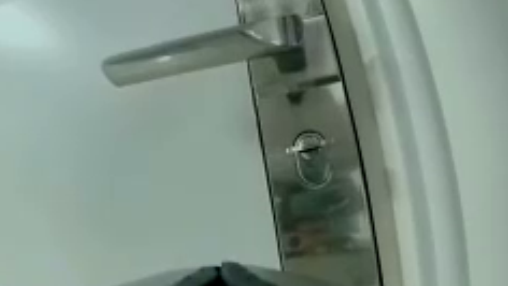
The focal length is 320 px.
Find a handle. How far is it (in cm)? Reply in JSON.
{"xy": [280, 33], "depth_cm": 18.1}
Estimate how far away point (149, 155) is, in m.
0.260
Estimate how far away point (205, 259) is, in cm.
23.1
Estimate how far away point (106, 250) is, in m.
0.257
